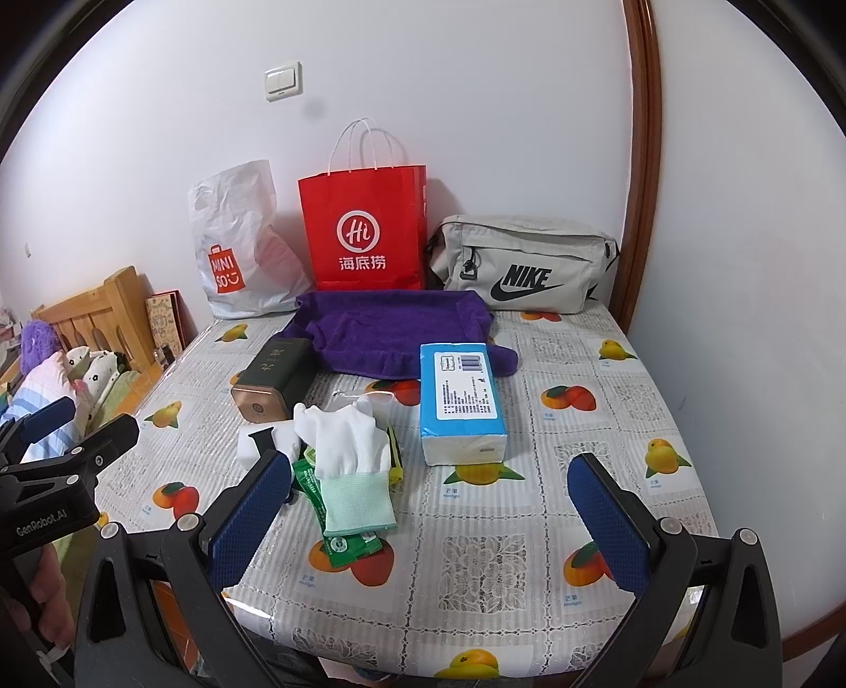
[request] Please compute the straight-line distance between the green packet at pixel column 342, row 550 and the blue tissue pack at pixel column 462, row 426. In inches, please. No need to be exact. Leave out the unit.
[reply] 7
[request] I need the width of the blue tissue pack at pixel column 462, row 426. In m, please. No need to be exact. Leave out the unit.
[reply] 0.09
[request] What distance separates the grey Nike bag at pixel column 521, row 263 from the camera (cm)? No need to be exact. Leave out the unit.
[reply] 58
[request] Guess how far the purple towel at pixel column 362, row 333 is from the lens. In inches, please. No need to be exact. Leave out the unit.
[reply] 22
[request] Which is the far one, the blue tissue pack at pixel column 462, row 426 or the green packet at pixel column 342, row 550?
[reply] blue tissue pack
